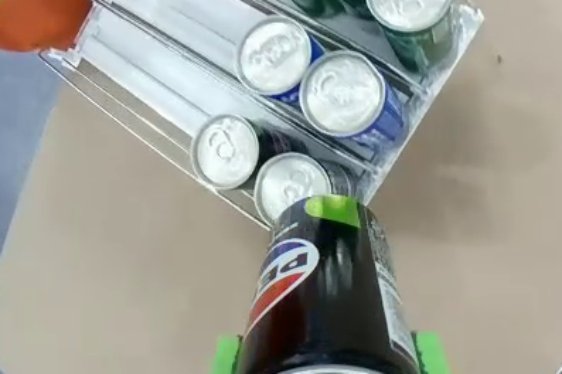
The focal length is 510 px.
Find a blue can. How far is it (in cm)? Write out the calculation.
Location: (276, 54)
Edges: (259, 94), (295, 22)
Apparent size = √((295 - 259)² + (94 - 22)²) = 80 px
Real size ≈ 5.1 cm
Distance from the camera = focal length · real size / apparent size = 510 · 5.1 / 80 = 32.5 cm
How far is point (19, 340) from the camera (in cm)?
56.2
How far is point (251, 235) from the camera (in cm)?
47.1
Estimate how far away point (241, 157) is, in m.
0.34
